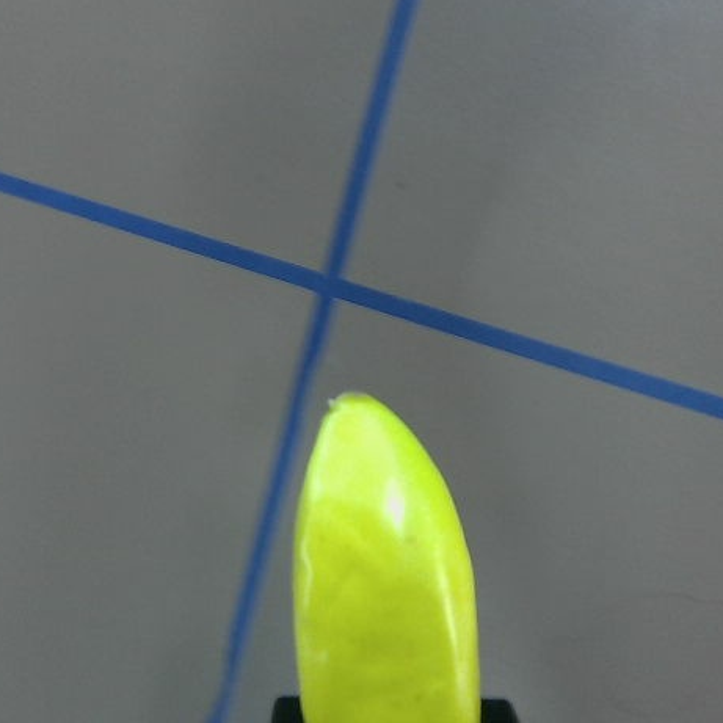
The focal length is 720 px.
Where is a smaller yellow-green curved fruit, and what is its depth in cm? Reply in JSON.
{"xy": [383, 570], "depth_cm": 14.9}
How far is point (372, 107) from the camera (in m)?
0.34
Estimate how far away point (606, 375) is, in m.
0.32
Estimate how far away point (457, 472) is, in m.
0.34
